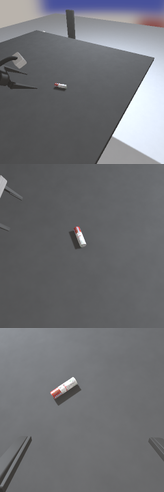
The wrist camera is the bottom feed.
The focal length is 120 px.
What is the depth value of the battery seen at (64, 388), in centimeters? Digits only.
30
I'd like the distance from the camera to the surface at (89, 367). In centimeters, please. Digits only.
34
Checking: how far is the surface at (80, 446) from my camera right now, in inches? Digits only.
10
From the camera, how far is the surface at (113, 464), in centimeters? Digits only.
23
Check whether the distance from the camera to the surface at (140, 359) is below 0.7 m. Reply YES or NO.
YES
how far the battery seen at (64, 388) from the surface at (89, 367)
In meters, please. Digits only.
0.10
